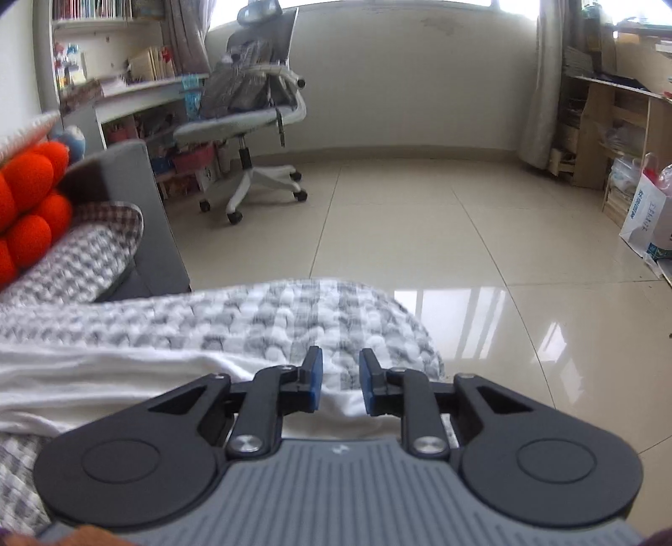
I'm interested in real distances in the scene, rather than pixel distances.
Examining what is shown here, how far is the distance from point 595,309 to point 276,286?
37.06 inches

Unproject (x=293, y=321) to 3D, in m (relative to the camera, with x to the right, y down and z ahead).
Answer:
(-0.034, 0.033, 0.240)

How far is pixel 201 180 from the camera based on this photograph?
5.761 ft

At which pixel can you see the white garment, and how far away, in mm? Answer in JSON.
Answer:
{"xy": [105, 378], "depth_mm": 186}

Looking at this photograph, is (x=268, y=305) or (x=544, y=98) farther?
(x=544, y=98)

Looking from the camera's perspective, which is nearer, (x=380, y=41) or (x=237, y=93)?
(x=237, y=93)

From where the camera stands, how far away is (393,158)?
74.84 inches

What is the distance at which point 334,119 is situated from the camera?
5.902 ft

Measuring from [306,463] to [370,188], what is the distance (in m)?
1.537

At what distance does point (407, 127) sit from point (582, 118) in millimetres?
1138

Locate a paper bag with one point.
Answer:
(647,219)

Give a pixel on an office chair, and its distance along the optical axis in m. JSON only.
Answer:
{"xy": [241, 124], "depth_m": 1.105}

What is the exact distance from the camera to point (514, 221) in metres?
1.153

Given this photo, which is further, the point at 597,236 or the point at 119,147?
the point at 597,236

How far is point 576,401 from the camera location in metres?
0.505

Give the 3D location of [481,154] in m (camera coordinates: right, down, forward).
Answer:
(0.952, -0.821, 1.797)

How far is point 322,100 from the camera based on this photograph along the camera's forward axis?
1730 mm

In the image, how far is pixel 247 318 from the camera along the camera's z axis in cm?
24.2

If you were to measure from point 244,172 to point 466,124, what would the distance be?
1.389m

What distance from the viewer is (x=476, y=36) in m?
1.345
